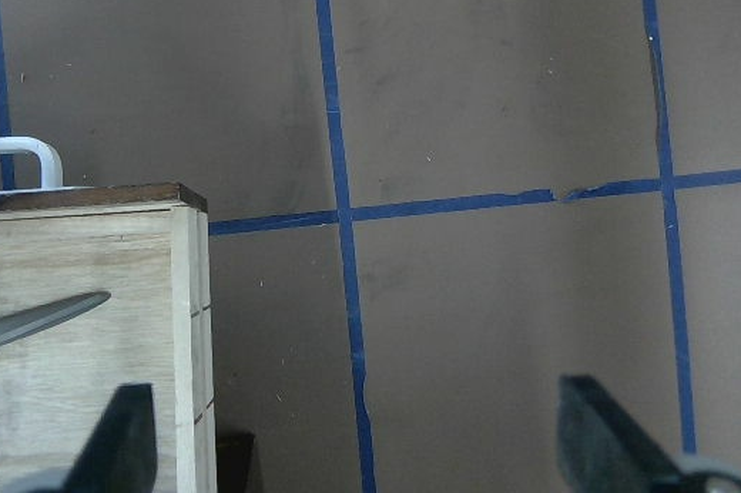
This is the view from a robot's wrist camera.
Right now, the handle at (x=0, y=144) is 27.5 centimetres from the gripper tips.
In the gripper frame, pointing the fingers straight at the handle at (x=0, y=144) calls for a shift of 17.8 centimetres left and 4.1 centimetres up.
